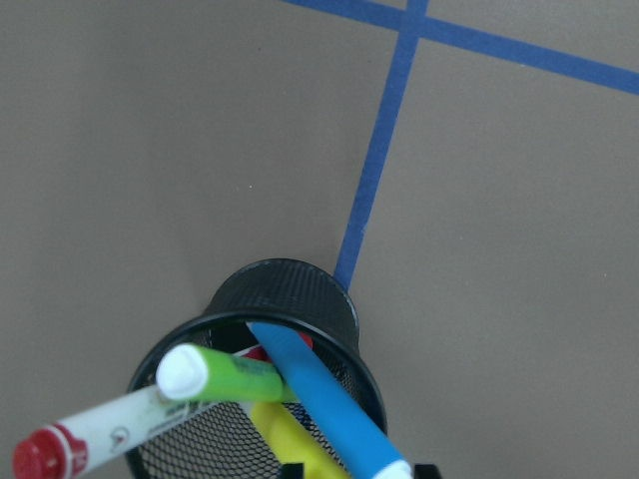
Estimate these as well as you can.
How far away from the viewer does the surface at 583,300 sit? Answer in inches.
around 9.6 in
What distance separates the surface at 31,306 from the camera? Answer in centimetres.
around 25.0 cm
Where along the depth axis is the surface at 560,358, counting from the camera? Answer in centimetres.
around 25.0 cm
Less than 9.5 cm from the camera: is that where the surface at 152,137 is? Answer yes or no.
no
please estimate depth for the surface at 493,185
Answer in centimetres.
around 23.5 cm
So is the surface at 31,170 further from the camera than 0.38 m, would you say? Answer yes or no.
no
